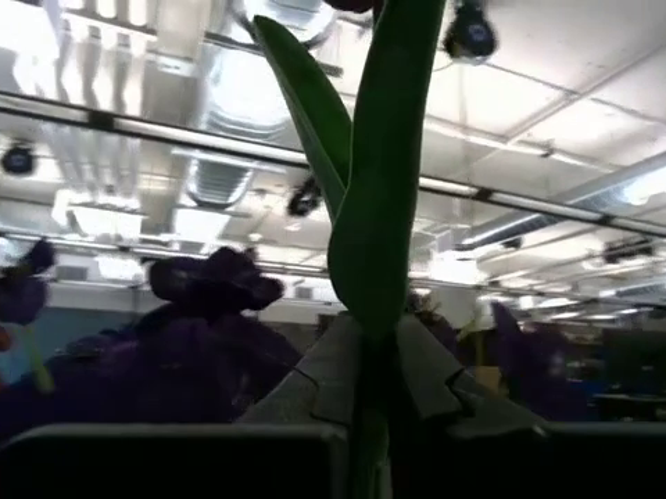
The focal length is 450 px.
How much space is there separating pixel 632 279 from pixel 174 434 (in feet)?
19.737

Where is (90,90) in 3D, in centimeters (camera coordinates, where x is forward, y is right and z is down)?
(250.9, -137.2, -90.0)

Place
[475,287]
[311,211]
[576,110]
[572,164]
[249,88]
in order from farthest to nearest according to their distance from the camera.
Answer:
[475,287], [311,211], [572,164], [576,110], [249,88]

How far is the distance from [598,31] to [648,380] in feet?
8.455

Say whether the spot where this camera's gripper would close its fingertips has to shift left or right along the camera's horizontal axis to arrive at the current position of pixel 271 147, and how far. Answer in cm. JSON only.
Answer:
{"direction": "left", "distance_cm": 38.9}

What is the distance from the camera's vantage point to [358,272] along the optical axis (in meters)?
0.097

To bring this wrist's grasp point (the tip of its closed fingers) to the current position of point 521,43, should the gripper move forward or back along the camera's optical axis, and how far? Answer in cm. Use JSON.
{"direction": "forward", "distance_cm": 273.5}

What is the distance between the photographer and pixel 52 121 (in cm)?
224.3

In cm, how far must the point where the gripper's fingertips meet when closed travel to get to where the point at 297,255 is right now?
514.0

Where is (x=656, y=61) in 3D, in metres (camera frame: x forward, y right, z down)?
(2.945, 2.104, -1.222)

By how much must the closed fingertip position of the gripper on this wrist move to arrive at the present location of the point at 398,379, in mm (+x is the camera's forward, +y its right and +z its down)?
(-35, 3, 1)

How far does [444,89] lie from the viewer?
316.5 cm

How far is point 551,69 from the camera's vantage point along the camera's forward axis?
9.951 ft

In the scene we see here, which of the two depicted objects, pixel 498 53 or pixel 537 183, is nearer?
pixel 498 53

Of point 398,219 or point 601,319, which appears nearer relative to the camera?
point 398,219

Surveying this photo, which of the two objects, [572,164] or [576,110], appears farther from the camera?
[572,164]

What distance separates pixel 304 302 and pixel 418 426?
4953 mm

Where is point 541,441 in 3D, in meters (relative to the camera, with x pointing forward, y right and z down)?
(0.037, 0.017, 0.016)

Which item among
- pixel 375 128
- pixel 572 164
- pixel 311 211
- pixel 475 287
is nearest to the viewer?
pixel 375 128

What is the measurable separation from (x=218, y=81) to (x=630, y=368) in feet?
12.126

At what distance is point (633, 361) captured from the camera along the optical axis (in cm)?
357.5

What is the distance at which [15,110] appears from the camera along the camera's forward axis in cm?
215.3

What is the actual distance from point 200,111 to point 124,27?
1.977 ft

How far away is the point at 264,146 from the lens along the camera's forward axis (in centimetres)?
275.4

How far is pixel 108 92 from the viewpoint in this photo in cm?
256.2

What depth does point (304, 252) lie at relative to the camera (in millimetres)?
5264

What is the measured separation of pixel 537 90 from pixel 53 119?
10.092 ft
